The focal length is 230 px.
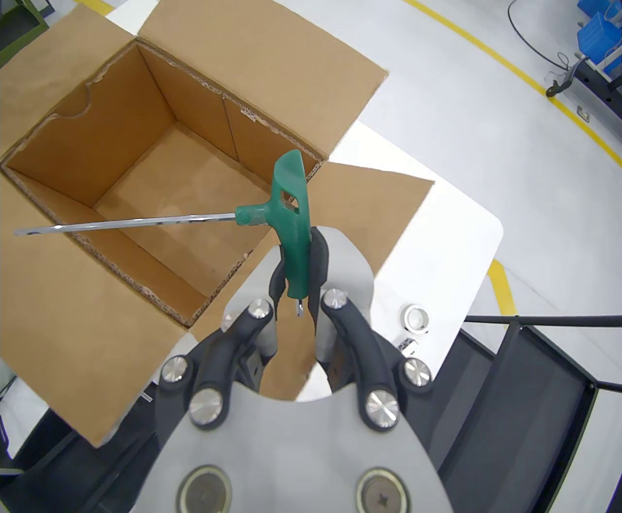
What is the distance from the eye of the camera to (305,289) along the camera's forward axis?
0.131m

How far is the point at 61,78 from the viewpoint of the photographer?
0.825ft

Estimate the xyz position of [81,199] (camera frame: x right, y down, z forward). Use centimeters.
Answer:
(-34.8, -7.3, 34.5)

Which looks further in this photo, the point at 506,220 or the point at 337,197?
the point at 506,220

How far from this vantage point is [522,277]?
1093 mm

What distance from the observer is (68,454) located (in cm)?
46.0

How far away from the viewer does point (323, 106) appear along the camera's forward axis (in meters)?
0.254

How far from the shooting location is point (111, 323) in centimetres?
20.2

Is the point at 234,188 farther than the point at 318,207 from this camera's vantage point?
Yes

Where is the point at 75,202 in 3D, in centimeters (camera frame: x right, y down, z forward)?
(-34.2, -6.5, 32.8)

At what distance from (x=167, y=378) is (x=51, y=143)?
37.8cm

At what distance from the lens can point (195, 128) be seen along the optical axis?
1.278 feet

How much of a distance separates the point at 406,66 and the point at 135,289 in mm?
1736

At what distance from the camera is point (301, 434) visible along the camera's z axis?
0.053 metres

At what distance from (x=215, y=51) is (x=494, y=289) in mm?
1397

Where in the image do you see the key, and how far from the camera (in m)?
(248,215), 0.114 m

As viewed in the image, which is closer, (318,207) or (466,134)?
(318,207)

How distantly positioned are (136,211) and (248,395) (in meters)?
0.426
